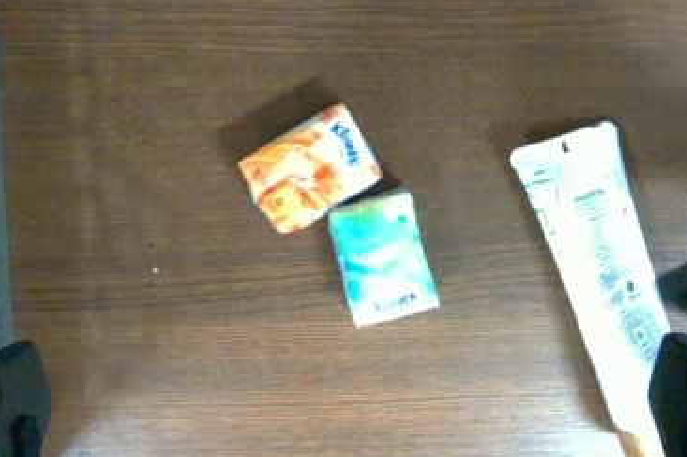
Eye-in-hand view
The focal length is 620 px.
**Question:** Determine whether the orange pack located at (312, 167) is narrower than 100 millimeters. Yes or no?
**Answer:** Yes

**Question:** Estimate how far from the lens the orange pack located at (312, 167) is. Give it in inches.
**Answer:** Depth: 14.7 inches.

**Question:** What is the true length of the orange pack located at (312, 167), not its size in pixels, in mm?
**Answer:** It comes to about 76 millimeters.

